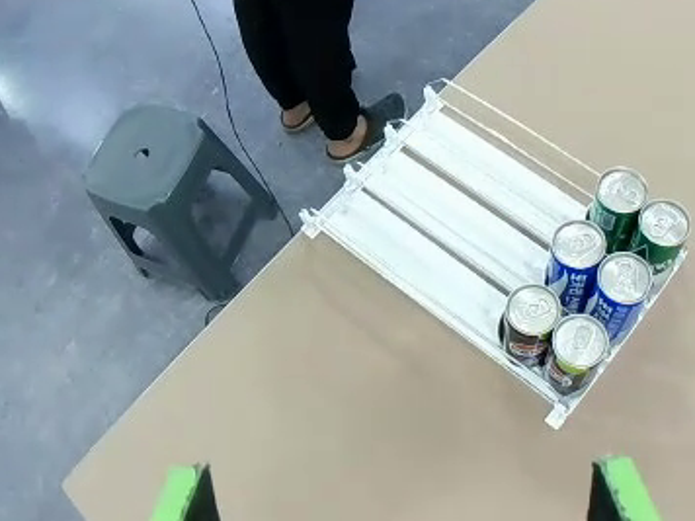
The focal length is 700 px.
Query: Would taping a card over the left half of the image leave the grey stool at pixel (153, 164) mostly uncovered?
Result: no
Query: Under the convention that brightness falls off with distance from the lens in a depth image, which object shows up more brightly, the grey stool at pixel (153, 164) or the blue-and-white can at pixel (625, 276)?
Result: the blue-and-white can
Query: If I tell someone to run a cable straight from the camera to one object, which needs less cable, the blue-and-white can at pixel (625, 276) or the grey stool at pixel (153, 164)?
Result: the blue-and-white can
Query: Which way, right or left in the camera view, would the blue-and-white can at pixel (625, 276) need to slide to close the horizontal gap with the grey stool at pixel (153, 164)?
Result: left
